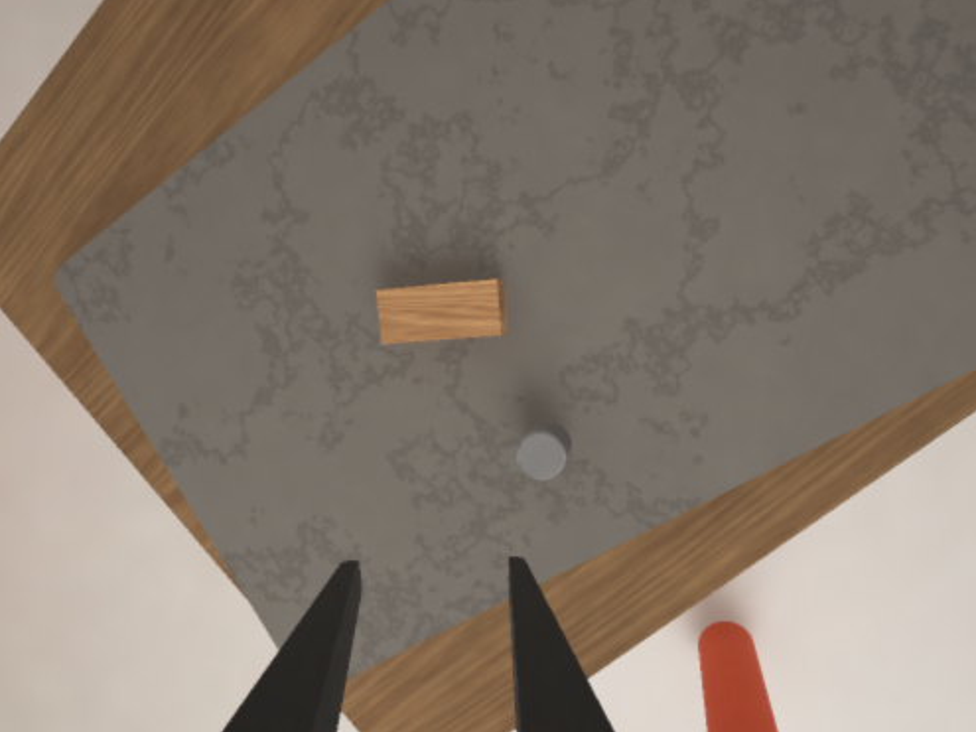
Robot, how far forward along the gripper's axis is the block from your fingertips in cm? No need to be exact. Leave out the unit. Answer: 31
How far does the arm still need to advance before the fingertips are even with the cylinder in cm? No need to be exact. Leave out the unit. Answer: 26
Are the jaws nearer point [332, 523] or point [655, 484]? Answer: point [655, 484]
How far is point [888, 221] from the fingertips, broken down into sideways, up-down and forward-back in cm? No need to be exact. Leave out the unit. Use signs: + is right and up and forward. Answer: (24, 0, 29)
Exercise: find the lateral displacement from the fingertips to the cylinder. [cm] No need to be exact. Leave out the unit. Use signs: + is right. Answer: 5
